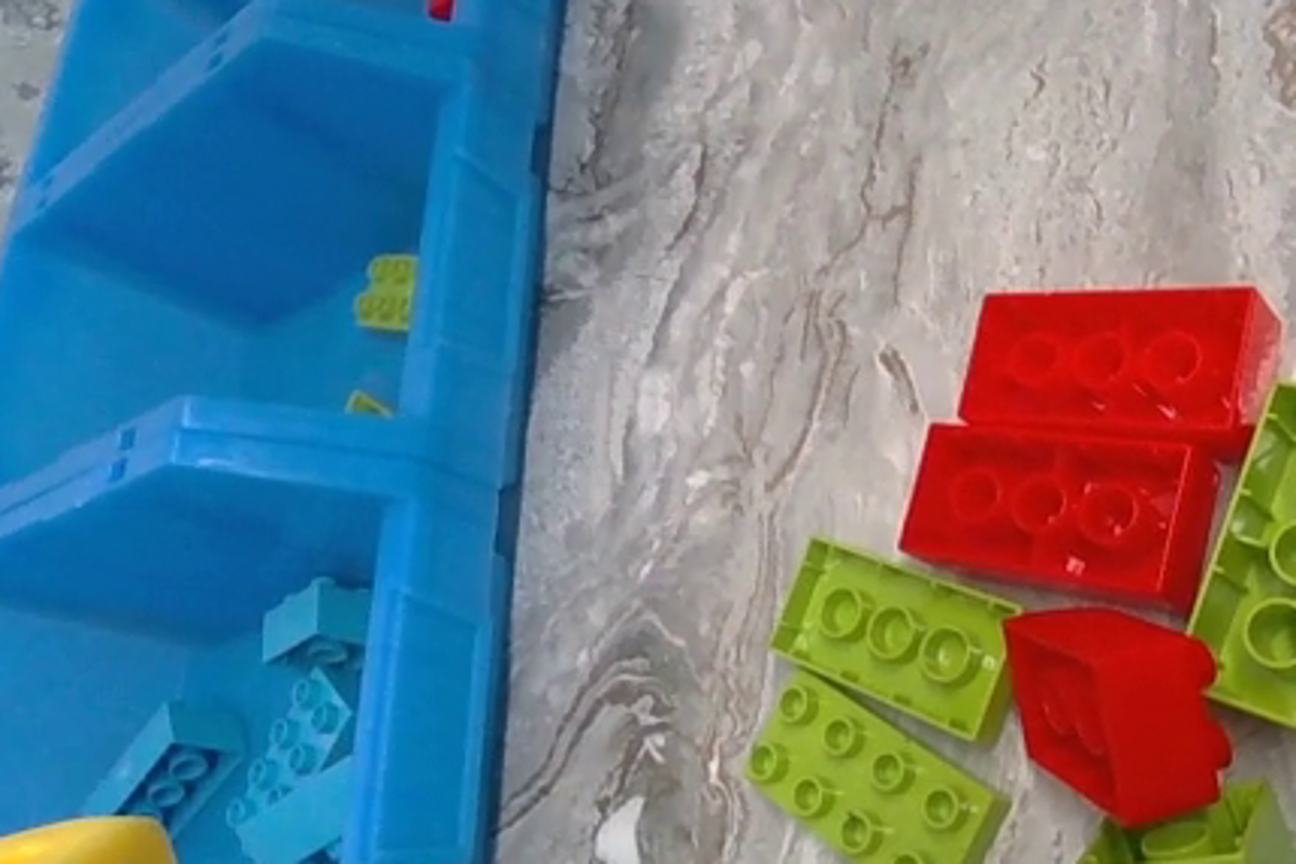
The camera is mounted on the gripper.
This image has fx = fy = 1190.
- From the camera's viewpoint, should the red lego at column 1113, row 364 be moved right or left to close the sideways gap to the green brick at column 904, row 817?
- Left.
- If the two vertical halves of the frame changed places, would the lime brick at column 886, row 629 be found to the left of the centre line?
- Yes.
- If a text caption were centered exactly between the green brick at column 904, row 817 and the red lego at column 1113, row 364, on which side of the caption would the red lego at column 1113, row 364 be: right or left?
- Right.
